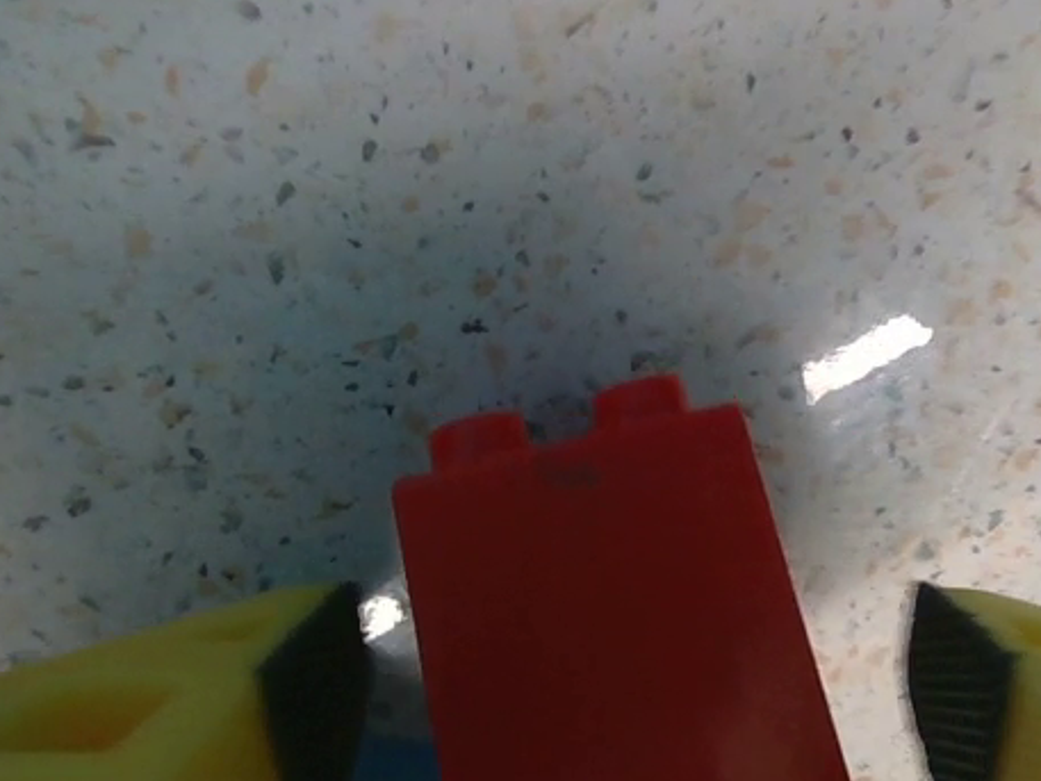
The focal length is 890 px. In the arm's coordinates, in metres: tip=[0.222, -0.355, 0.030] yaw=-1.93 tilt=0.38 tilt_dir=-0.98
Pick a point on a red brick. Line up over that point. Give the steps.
Red brick: at (591, 606)
Going straight down, the gripper lands at: (636, 631)
Gap right in the image ≈ -0.008 m
Gap up in the image ≈ 0.012 m
Image right, in the arm's axes = (cos(yaw), sin(yaw)) = (cos(-1.93), sin(-1.93)) = (-0.352, -0.936)
Image up, in the arm's axes = (-sin(yaw), cos(yaw)) = (0.936, -0.352)
Move = gap right × image right + gap up × image up = -0.008 × (-0.352, -0.936) + 0.012 × (0.936, -0.352) = (0.014, 0.003) m
Target = tip + move = (0.222, -0.355) + (0.014, 0.003) = (0.236, -0.352) m
Length of the move = √(0.014² + 0.003²) = 0.014 m
Lined up already (within 0.02 m)? 0.014 < 0.02, so yes
